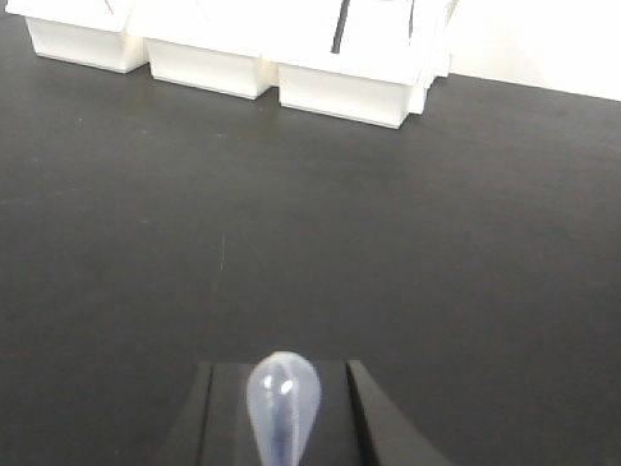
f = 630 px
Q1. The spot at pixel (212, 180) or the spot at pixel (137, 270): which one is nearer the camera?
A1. The spot at pixel (137, 270)

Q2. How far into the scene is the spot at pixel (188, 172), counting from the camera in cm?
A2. 51.3cm

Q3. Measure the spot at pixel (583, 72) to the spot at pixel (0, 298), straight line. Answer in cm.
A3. 64.6cm

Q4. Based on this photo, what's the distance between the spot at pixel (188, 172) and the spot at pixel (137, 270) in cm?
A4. 14.0cm

